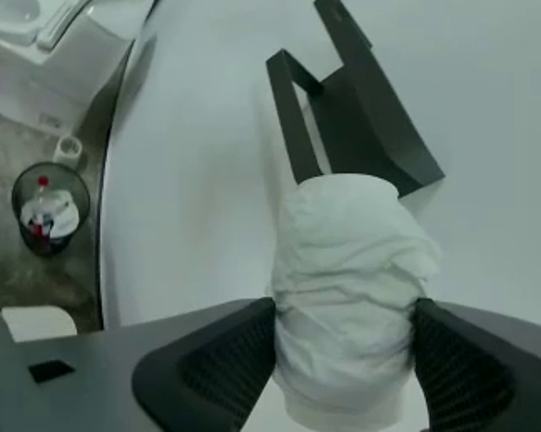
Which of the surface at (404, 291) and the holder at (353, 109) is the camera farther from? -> The holder at (353, 109).
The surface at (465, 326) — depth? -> Approx. 0.058 metres.
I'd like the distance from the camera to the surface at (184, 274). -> Approx. 0.439 metres.
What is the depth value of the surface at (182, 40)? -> Approx. 0.646 metres.
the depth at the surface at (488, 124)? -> Approx. 0.141 metres.
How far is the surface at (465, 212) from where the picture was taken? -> Approx. 0.156 metres.
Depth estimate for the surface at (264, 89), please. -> Approx. 0.340 metres.
